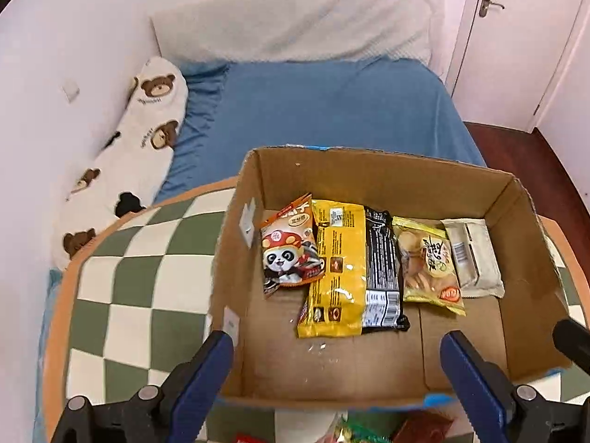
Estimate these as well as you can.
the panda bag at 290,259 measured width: 6.0 cm
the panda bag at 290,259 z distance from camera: 29.7 cm
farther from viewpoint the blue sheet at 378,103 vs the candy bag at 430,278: the blue sheet
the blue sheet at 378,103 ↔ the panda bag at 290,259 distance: 97.1 cm
